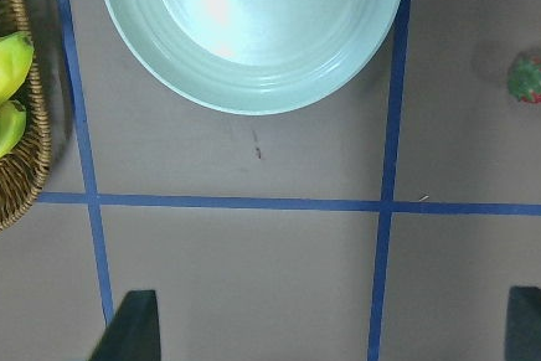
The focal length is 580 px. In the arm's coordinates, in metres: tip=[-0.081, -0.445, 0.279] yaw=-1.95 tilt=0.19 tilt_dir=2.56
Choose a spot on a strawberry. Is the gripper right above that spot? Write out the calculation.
Strawberry: at (532, 73)
Spot straight below the gripper: (328, 69)
Error right in the image ≈ 0.136 m
Error up in the image ≈ -0.003 m
Image right, in the arm's axes = (cos(yaw), sin(yaw)) = (cos(-1.95), sin(-1.95)) = (-0.370, -0.929)
Image up, in the arm's axes = (-sin(yaw), cos(yaw)) = (0.929, -0.370)
Move = error right * image right + error up * image up = 0.136 * (-0.370, -0.929) + (-0.003) * (0.929, -0.370) = (-0.053, -0.125) m
Target = tip + move = (-0.081, -0.445) + (-0.053, -0.125) = (-0.134, -0.570) m
Distance to move = sqrt((-0.053)^2 + (-0.125)^2) = 0.136 m
Lined up (within 0.02 m)? 0.136 >= 0.02, so no
